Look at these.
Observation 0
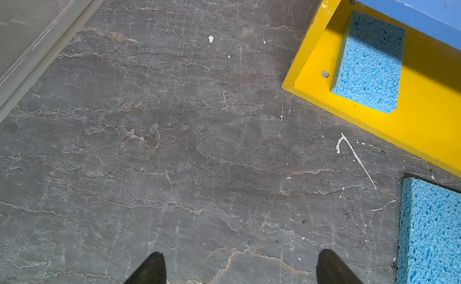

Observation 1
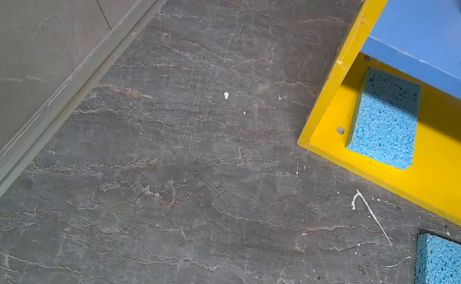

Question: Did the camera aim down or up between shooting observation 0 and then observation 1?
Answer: up

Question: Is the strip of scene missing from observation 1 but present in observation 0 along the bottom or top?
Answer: bottom

